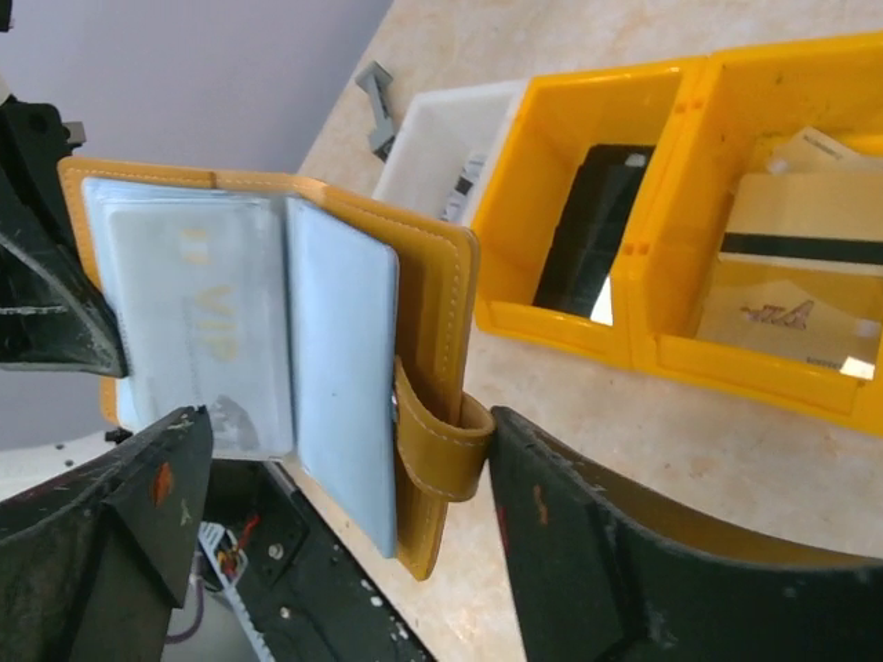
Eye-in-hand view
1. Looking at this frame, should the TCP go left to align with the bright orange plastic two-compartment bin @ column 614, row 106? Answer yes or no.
no
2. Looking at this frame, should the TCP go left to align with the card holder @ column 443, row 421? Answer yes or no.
no
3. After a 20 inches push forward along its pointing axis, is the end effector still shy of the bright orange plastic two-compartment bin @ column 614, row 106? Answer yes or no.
no
